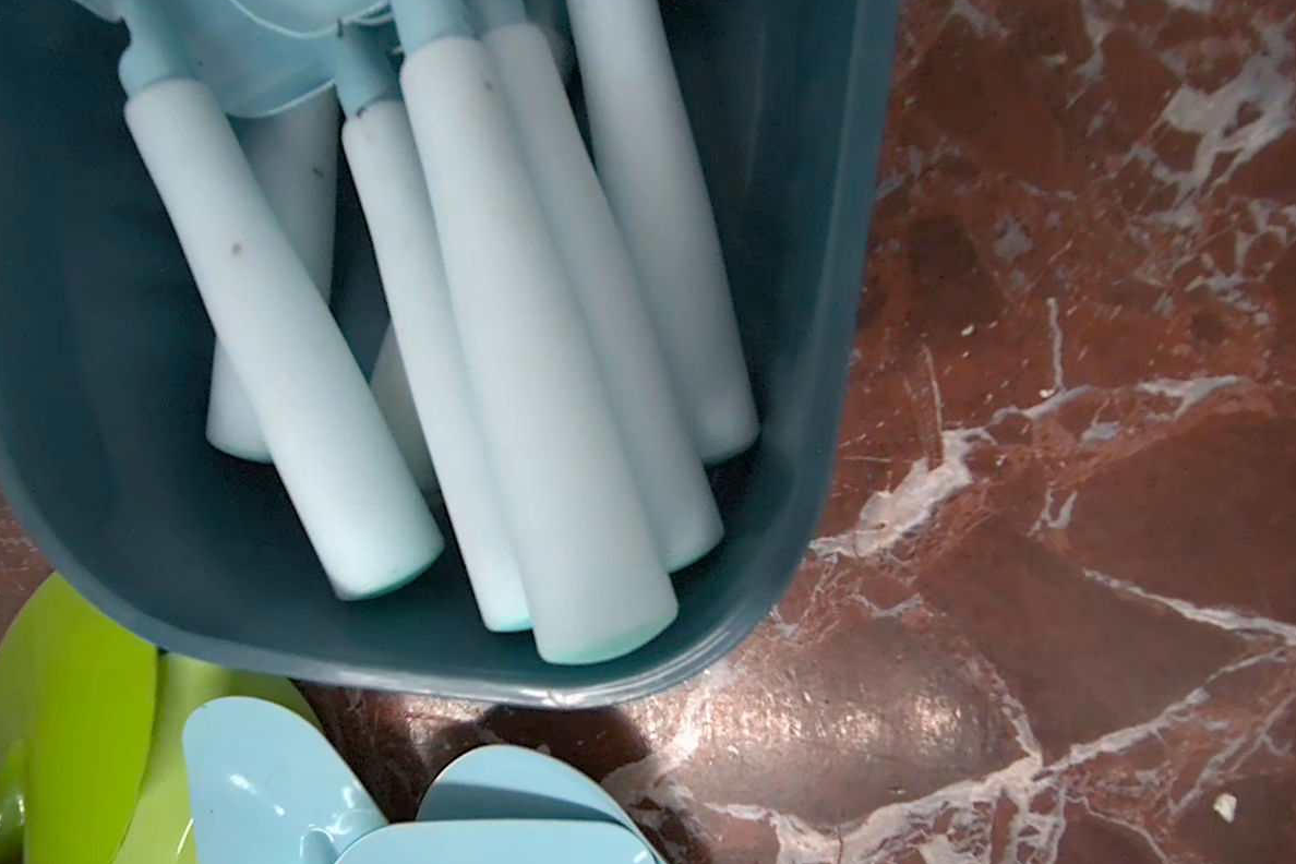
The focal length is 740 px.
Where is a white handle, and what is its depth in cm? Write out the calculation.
Position in the image: (363, 513)
Opposite edges: (231, 357), (328, 309)
Size in the image = √((328 - 231)² + (357 - 309)²) = 108 px
Physical size ≈ 2.1 cm
Distance from the camera = focal length × physical size / size in the image = 740 × 2.1 / 108 = 14.4 cm
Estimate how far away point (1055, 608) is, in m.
0.19
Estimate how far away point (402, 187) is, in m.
0.14
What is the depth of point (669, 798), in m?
0.22
